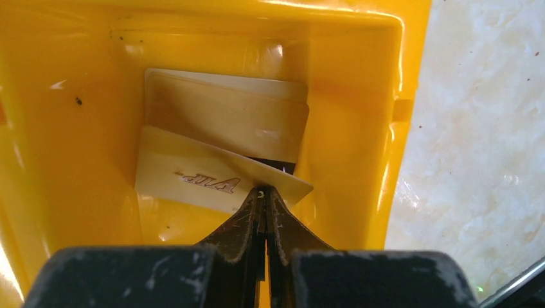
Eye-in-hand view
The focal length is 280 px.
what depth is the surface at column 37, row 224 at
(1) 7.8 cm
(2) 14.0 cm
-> 1
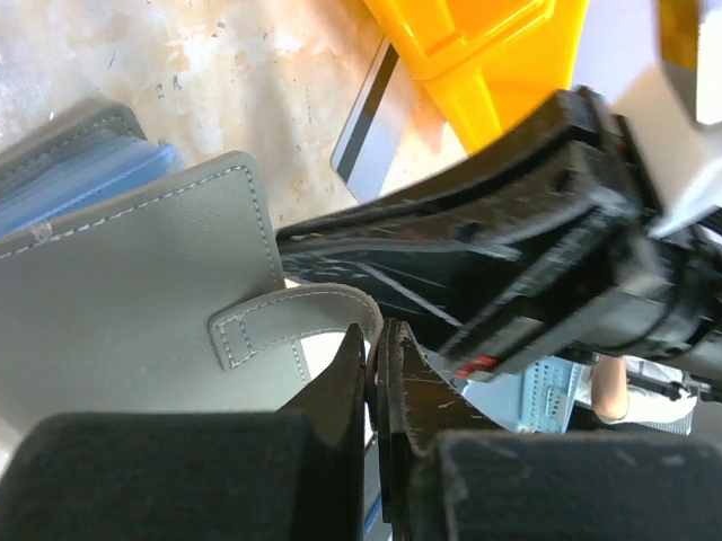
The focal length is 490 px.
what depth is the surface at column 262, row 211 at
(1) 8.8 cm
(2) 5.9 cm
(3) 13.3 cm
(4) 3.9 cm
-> 3
